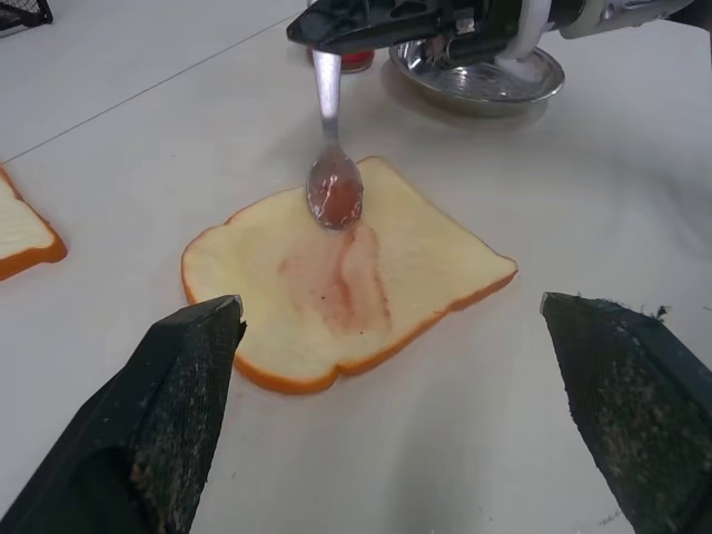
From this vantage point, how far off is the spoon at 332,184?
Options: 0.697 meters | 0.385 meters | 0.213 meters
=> 0.213 meters
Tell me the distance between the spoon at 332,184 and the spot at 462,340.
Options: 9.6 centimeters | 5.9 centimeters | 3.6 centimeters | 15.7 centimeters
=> 9.6 centimeters
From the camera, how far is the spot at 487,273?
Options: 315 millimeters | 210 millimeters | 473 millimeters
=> 210 millimeters
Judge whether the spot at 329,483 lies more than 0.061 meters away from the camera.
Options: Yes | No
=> Yes
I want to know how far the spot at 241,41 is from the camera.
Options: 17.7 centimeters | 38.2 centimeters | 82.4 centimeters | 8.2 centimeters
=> 38.2 centimeters
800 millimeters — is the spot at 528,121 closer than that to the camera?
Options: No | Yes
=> Yes
